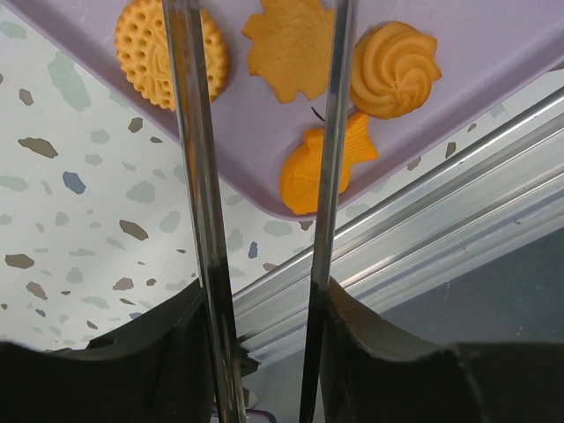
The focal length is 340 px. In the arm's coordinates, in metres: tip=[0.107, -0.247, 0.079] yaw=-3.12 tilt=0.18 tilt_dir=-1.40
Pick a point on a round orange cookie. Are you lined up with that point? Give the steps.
Round orange cookie: pixel (139, 43)
Spot straight below the gripper: (275, 189)
Gap right in the image ~ -0.055 m
Gap up in the image ~ 0.079 m
Image right, in the arm's axes = (cos(yaw), sin(yaw)) = (cos(-3.12), sin(-3.12)) = (-1.000, -0.022)
Image up, in the arm's axes = (-sin(yaw), cos(yaw)) = (0.022, -1.000)
Move = gap right * image right + gap up * image up = -0.055 * (-1.000, -0.022) + 0.079 * (0.022, -1.000) = (0.057, -0.078) m
New position = tip + move = (0.107, -0.247) + (0.057, -0.078) = (0.164, -0.325) m
Distance to move = sqrt(0.057**2 + (-0.078)**2) = 0.097 m
Lined up (within 0.02 m)? 0.097 >= 0.02, so no
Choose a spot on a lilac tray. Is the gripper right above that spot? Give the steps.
Lilac tray: pixel (498, 44)
Spot straight below the gripper: (275, 189)
Gap right in the image ~ 0.100 m
Gap up in the image ~ 0.079 m
Image right, in the arm's axes = (cos(yaw), sin(yaw)) = (cos(-3.12), sin(-3.12)) = (-1.000, -0.022)
Image up, in the arm's axes = (-sin(yaw), cos(yaw)) = (0.022, -1.000)
Move = gap right * image right + gap up * image up = 0.100 * (-1.000, -0.022) + 0.079 * (0.022, -1.000) = (-0.098, -0.081) m
New position = tip + move = (0.107, -0.247) + (-0.098, -0.081) = (0.009, -0.328) m
Distance to move = sqrt((-0.098)**2 + (-0.081)**2) = 0.127 m
Lined up (within 0.02 m)? 0.127 >= 0.02, so no
